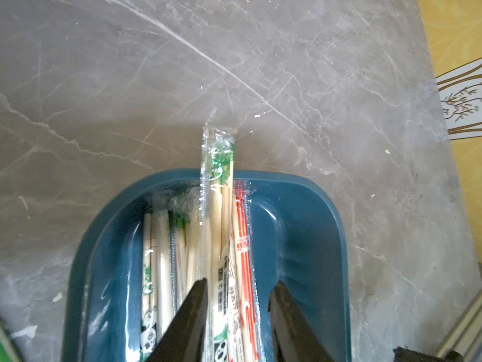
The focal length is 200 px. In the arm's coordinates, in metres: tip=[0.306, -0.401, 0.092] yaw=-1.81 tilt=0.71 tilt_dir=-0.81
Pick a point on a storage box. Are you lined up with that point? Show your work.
Storage box: pixel (314, 202)
Where the gripper would land if it went straight down: (202, 261)
Error right in the image ≈ 0.073 m
Error up in the image ≈ 0.039 m
Image right, in the arm's axes = (cos(yaw), sin(yaw)) = (cos(-1.81), sin(-1.81)) = (-0.237, -0.972)
Image up, in the arm's axes = (-sin(yaw), cos(yaw)) = (0.972, -0.237)
Move = error right * image right + error up * image up = 0.073 * (-0.237, -0.972) + 0.039 * (0.972, -0.237) = (0.021, -0.080) m
New position = tip + move = (0.306, -0.401) + (0.021, -0.080) = (0.327, -0.481) m
Distance to move = sqrt(0.021^2 + (-0.080)^2) = 0.083 m
Lined up (within 0.02 m)? 0.083 >= 0.02, so no
